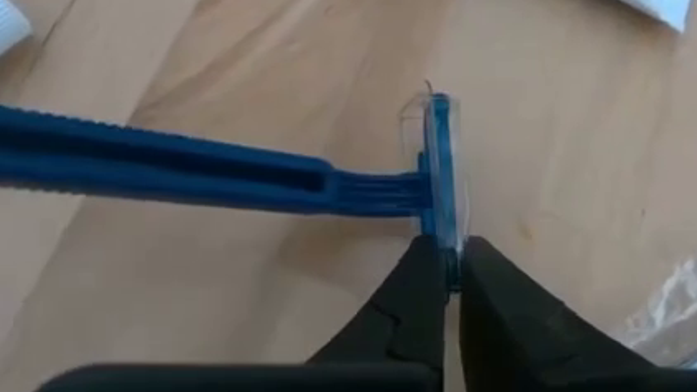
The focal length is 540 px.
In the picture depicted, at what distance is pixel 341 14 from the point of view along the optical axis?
0.446 ft

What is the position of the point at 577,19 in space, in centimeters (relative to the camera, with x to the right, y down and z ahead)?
(6.0, -4.6, 13.3)

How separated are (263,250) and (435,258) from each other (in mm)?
44

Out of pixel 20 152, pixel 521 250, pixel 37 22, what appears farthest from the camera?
pixel 37 22

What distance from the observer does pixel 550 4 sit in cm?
13.4

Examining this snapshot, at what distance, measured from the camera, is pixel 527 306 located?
0.238 feet

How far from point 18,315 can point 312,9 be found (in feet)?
0.31

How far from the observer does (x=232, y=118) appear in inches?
5.11

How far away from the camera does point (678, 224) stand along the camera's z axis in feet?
0.39

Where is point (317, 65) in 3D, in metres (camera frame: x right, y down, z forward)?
(-0.007, -0.032, 0.132)

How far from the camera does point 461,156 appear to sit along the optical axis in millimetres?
124

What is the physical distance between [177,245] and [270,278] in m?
0.02

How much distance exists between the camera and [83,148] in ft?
0.26

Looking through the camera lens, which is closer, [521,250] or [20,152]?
[20,152]

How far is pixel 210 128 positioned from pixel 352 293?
0.05 metres

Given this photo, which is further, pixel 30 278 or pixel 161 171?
pixel 30 278

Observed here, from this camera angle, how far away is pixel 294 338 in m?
0.12

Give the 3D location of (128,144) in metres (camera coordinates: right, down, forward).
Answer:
(-0.032, -0.008, 0.082)

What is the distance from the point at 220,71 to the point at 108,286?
0.179ft

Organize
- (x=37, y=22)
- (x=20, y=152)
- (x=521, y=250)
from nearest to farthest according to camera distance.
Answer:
(x=20, y=152) → (x=521, y=250) → (x=37, y=22)

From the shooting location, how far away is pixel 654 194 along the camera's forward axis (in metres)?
0.12

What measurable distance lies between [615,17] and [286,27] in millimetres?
86

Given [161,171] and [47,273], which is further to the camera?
[47,273]
